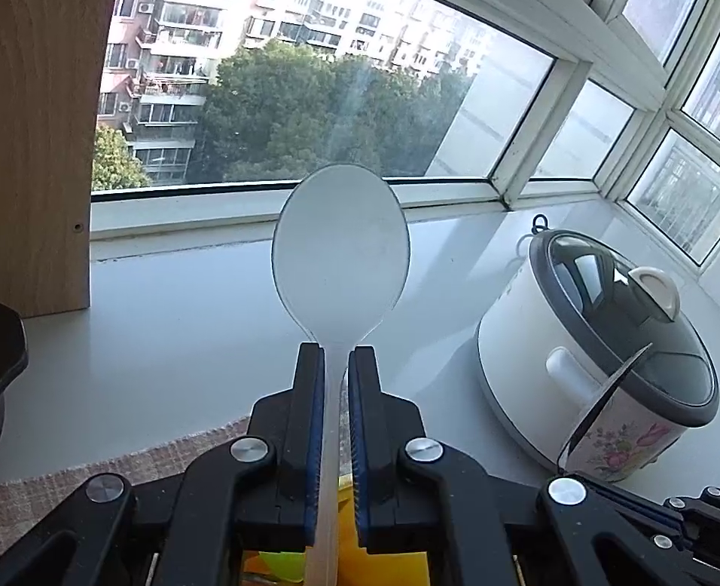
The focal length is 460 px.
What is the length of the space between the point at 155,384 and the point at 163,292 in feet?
0.347

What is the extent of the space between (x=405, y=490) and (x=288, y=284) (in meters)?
0.067

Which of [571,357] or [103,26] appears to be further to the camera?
[571,357]

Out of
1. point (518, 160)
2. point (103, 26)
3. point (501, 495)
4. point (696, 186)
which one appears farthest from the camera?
point (696, 186)

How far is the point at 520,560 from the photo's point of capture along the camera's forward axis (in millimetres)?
71

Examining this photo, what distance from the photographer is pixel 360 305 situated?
126 millimetres

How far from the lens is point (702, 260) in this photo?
124.4 centimetres

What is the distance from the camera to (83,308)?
1.154ft

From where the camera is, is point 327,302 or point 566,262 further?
point 566,262

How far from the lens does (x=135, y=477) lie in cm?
27.3

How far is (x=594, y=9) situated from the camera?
65.4 centimetres

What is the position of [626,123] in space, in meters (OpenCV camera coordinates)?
(0.878, -0.520, 1.257)

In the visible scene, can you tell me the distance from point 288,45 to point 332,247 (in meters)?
0.399

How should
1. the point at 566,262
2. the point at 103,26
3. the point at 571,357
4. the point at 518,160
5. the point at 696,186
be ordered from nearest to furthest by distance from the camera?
1. the point at 103,26
2. the point at 571,357
3. the point at 566,262
4. the point at 518,160
5. the point at 696,186

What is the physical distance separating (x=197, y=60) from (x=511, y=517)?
17.55 inches

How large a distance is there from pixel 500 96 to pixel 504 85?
0.022 meters

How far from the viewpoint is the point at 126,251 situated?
1.379ft

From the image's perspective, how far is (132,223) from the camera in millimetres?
428

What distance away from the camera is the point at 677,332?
40.4 centimetres

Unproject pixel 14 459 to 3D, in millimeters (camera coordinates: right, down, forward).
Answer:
(-229, 121, 236)

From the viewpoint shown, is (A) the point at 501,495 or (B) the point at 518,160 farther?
(B) the point at 518,160

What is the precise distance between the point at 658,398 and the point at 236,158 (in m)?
0.495

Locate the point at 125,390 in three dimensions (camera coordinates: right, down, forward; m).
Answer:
(-0.178, 0.079, 0.320)
